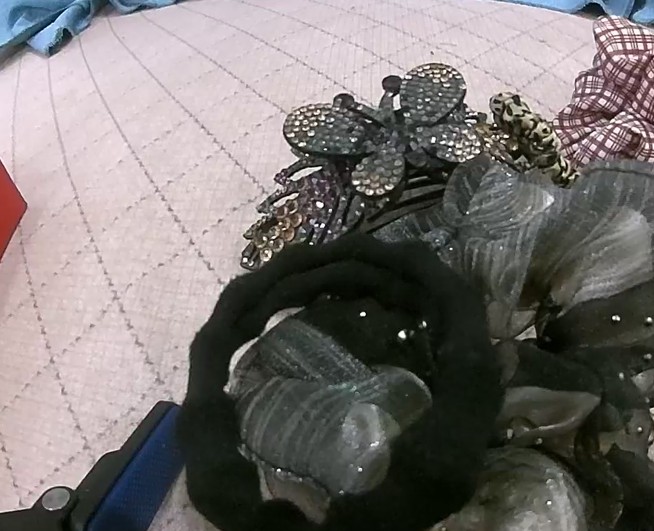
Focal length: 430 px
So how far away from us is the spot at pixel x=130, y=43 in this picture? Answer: 275 millimetres from the camera.
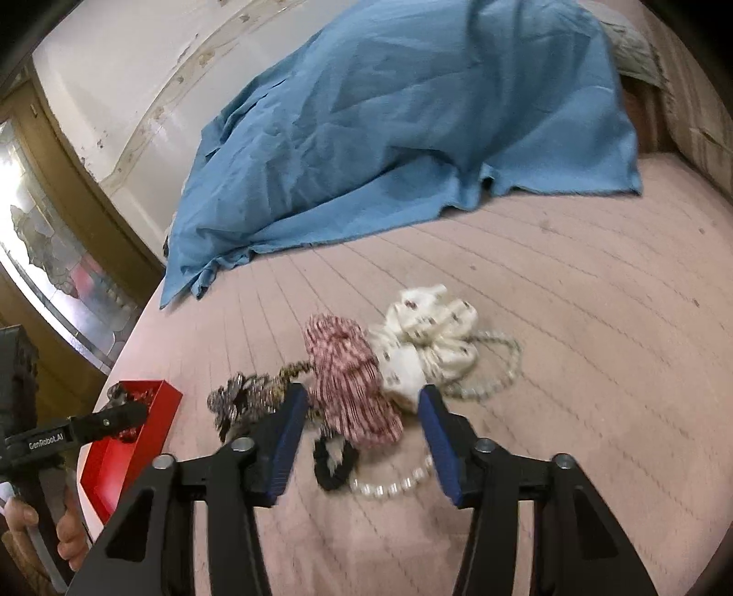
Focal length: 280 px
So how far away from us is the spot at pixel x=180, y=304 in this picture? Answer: 540 millimetres from the camera.
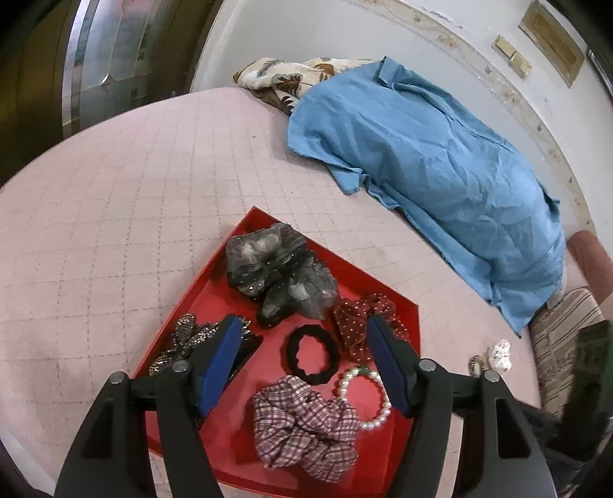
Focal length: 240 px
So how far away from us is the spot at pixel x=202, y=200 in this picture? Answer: 258 millimetres from the camera.
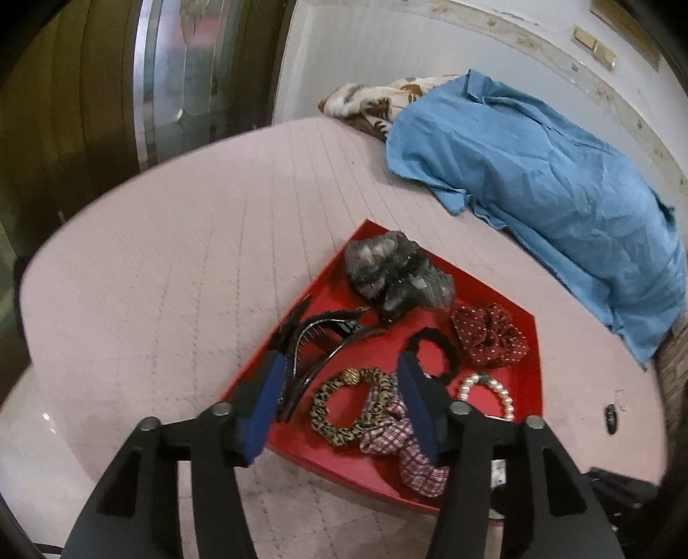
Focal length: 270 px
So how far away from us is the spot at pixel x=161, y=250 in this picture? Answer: 223 millimetres from the camera.
